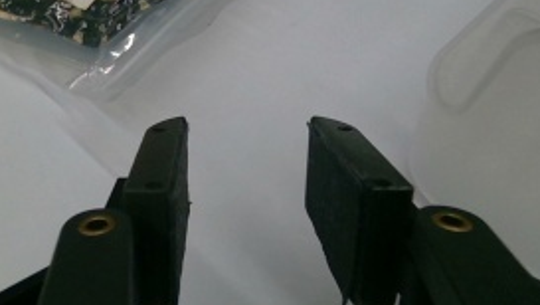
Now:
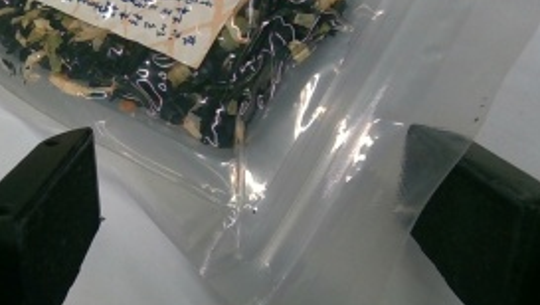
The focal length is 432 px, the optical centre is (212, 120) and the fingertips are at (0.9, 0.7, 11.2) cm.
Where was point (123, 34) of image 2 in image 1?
out of view
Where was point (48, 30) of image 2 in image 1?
out of view
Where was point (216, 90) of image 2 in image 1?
[94, 20]
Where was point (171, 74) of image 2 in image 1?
[70, 11]
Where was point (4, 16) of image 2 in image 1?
out of view
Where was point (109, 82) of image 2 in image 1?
[30, 14]
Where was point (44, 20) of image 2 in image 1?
out of view
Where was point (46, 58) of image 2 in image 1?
out of view
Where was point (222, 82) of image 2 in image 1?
[98, 16]
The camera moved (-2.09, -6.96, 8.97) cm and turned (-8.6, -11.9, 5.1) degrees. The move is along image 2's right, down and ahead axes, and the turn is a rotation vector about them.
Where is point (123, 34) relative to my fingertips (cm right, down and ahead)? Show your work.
Same point in image 1: out of view, so can't triangulate
Depth by eye ~ 14.1 cm
Right of the camera = (x - centre x) * depth / focal length = (123 - 212) * 14.1 / 432 = -2.9 cm
Down from the camera = (y - centre y) * depth / focal length = (34 - 120) * 14.1 / 432 = -2.8 cm
From the fingertips = (right, down, depth) - fingertips = (-2.9, -2.8, 14.1) - (0.9, 0.7, 11.2) = (-3.8, -3.5, 2.9) cm
Between the fingers? no
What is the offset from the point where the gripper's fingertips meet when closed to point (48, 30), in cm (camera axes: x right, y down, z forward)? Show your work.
Same point in image 1: out of view, so can't triangulate
Depth by eye ~ 15.6 cm
Right of the camera = (x - centre x) * depth / focal length = (48 - 212) * 15.6 / 432 = -5.9 cm
Down from the camera = (y - centre y) * depth / focal length = (30 - 120) * 15.6 / 432 = -3.2 cm
From the fingertips = (right, down, depth) - fingertips = (-5.9, -3.2, 15.6) - (0.9, 0.7, 11.2) = (-6.8, -3.9, 4.4) cm
Between the fingers? no
